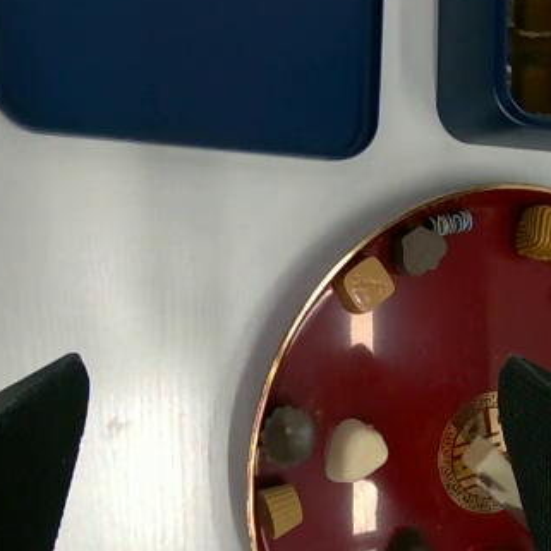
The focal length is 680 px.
<question>Is the blue lid leftward or rightward of the gripper?</question>
<answer>left</answer>
<question>What is the remaining forward travel for the fingers to reach the red plate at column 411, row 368?</question>
<answer>About 12.3cm.</answer>
<question>Is the red plate positioned to the left or right of the gripper in this frame?</question>
<answer>I'm going with right.</answer>
